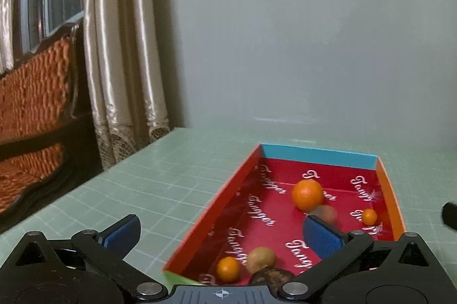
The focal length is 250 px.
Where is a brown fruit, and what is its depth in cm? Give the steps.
Position in the image: (260, 258)
Endpoints: (245, 264), (274, 253)
Apparent span = √((274 - 245)² + (264 - 253)²) = 31 px
True span ≈ 2.6 cm
Depth = focal length · true span / apparent span = 250 · 2.6 / 31 = 21.0 cm
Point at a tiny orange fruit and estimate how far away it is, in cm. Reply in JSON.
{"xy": [369, 217], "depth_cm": 23.6}
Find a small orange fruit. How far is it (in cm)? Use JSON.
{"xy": [306, 193], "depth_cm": 26.9}
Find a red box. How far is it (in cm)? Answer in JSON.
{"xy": [253, 211], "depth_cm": 29.1}
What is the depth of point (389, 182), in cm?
21.6
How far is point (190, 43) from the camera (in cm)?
61.1
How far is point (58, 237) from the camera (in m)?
0.256
